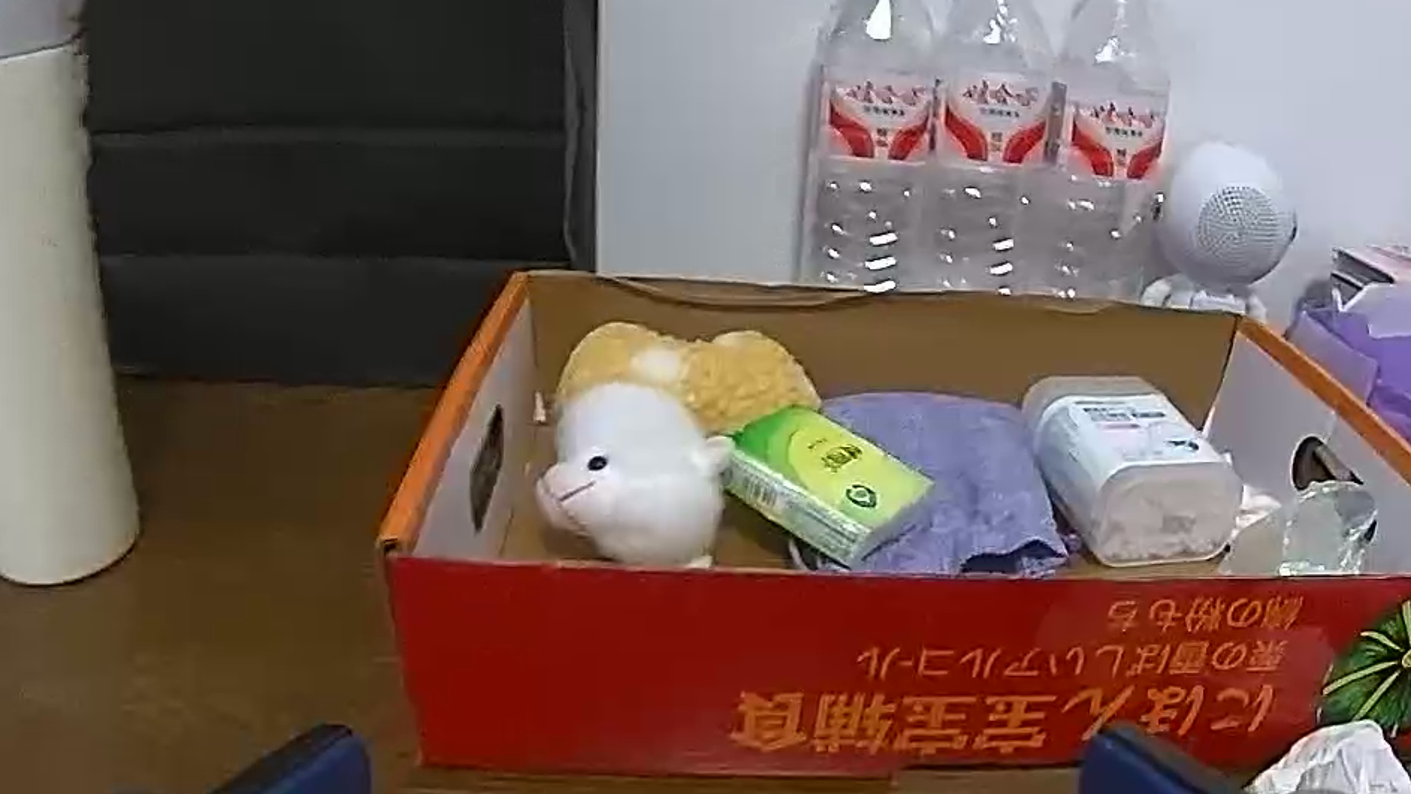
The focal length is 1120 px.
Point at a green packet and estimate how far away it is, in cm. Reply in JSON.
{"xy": [831, 483], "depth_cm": 37.6}
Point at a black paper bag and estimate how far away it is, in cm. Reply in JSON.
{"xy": [346, 57], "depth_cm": 46.5}
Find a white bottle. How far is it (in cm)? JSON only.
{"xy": [1130, 461], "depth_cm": 38.8}
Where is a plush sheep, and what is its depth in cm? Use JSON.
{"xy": [637, 468], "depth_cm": 36.4}
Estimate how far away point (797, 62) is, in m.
0.58
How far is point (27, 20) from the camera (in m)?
0.28
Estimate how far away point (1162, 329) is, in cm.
47.2
